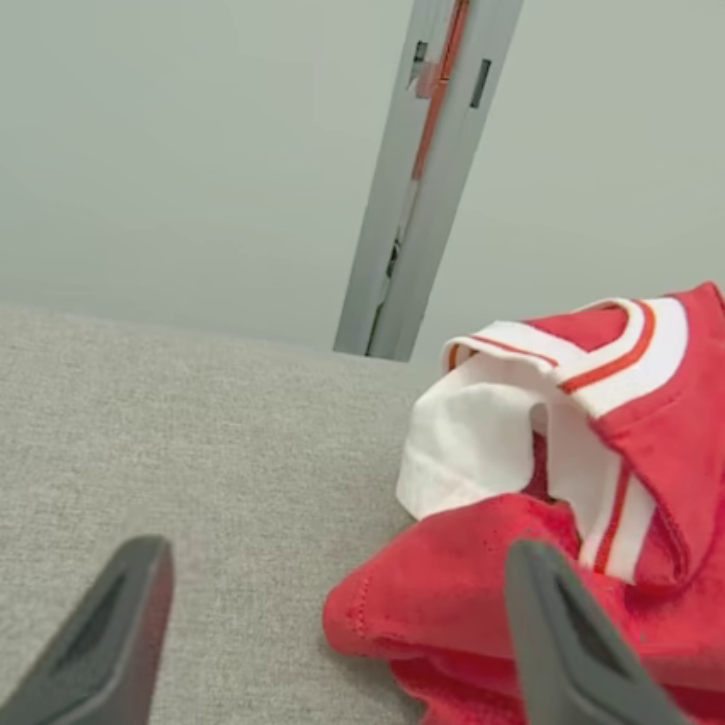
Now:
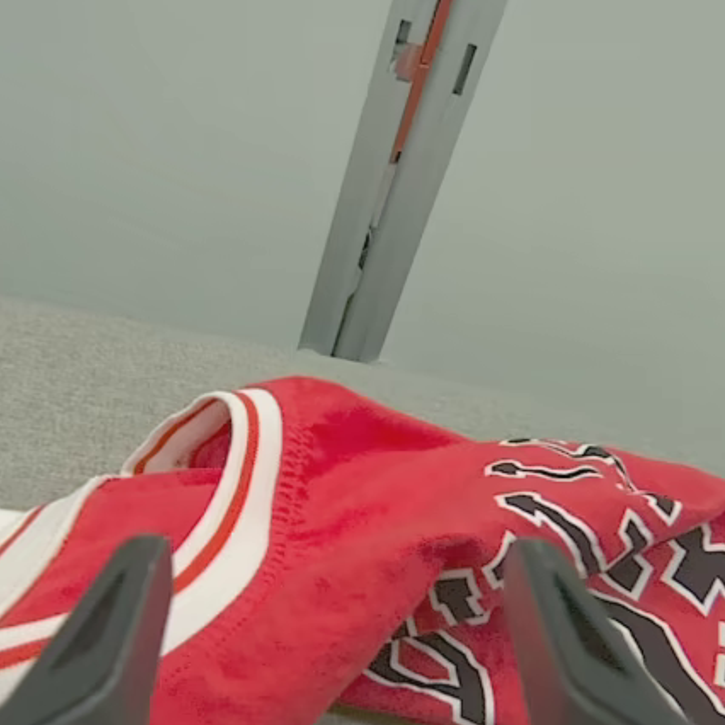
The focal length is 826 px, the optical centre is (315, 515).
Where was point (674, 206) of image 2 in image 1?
[690, 203]
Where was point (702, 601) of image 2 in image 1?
hidden
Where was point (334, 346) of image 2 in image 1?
[367, 349]
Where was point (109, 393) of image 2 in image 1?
[166, 390]
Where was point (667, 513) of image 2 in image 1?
moved
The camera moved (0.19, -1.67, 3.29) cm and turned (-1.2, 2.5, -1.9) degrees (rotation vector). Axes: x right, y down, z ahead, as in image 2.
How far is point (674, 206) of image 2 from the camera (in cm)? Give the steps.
Same point in image 1: (690, 203)
Lens distortion: small
Corrected for the turn = (690, 203) rotated by (1.2, -2.5, 1.9) degrees = (660, 201)
Parallax in x = 660 − 674 = -14 px
Pixels from centre = 660 − 315 = 345 px
Depth = (focal length × move right − pixels from centre × move ahead) / parallax = (826 × 0.19 − 345 × 3.29) / (-14) = (156.94 − 1135.05) / (-14) = -978.11 / (-14) = 69.9 cm
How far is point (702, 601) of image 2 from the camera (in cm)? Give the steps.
Same point in image 1: hidden, so can't triangulate
Estimated depth ≈ 26.6 cm
